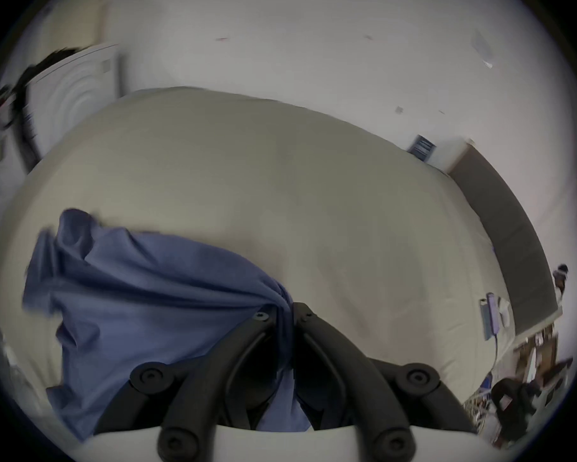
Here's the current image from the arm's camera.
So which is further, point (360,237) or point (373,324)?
Point (360,237).
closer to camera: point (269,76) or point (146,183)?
Point (146,183).
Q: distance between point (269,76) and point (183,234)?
81cm.
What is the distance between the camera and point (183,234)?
22cm.
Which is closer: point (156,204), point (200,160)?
Point (156,204).
